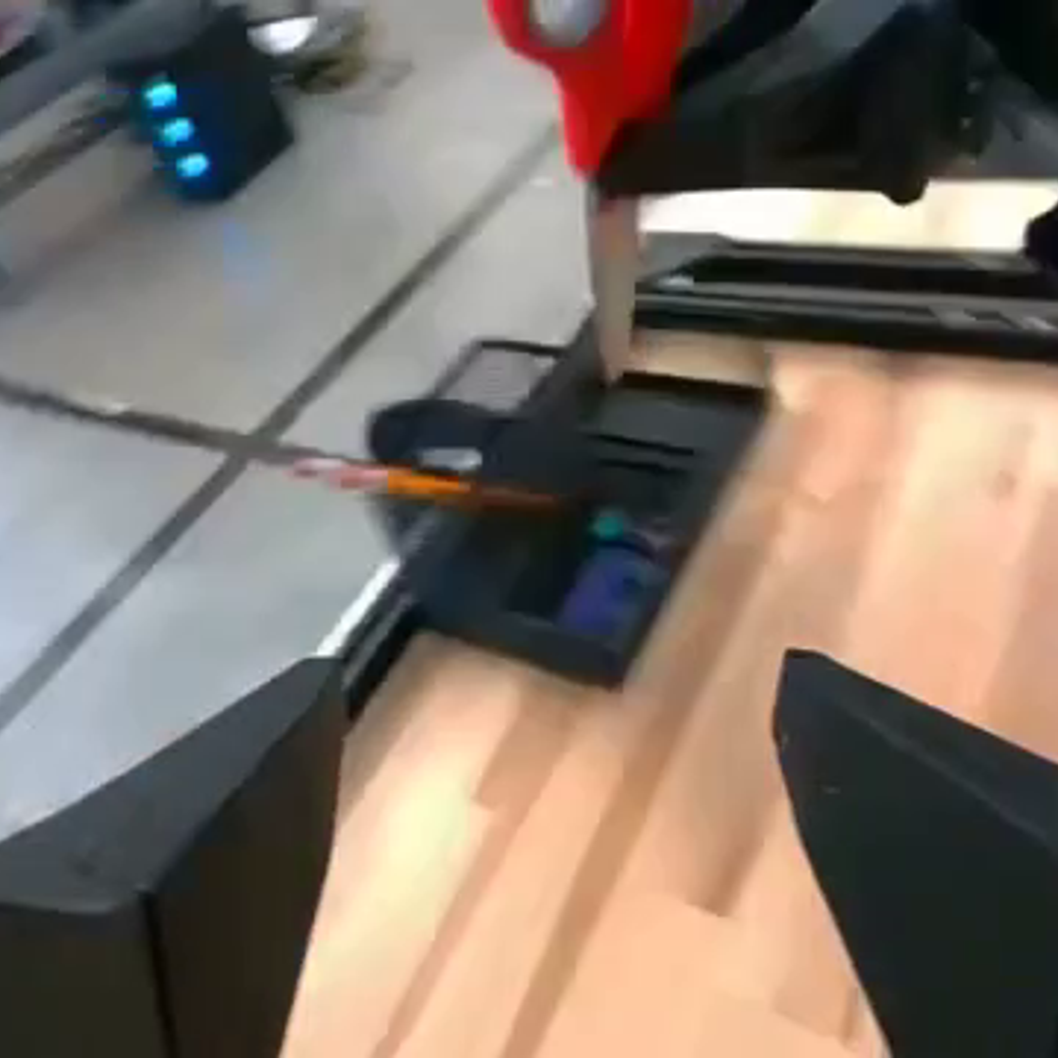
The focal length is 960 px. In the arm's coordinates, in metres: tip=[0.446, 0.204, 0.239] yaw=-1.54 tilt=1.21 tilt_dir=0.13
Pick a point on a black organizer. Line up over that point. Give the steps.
Black organizer: pixel (545, 586)
Spot straight below the gripper: below the picture
Offset right in the picture ≈ -0.043 m
Offset up in the picture ≈ 0.245 m
Picture right, in the arm's axes = (cos(yaw), sin(yaw)) = (cos(-1.54), sin(-1.54)) = (0.031, -1.000)
Picture up, in the arm's axes = (-sin(yaw), cos(yaw)) = (1.000, 0.031)
Move = offset right * picture right + offset up * picture up = -0.043 * (0.031, -1.000) + 0.245 * (1.000, 0.031) = (0.244, 0.051) m
New position = tip + move = (0.446, 0.204) + (0.244, 0.051) = (0.690, 0.255) m
Distance to move = sqrt(0.244^2 + 0.051^2) = 0.249 m
Lined up before the move (within 0.02 m)? 0.249 >= 0.02, so no
